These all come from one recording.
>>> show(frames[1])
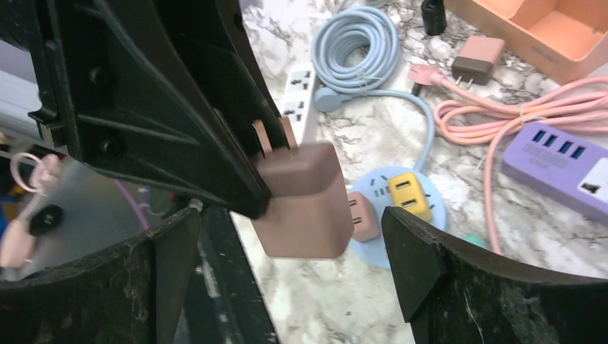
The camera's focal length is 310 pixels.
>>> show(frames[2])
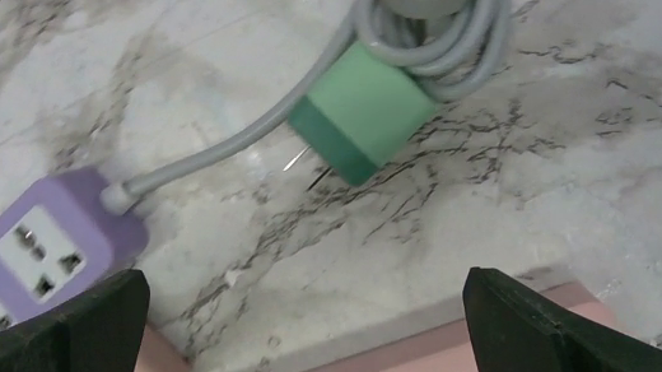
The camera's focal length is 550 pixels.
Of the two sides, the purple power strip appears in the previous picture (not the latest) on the right.
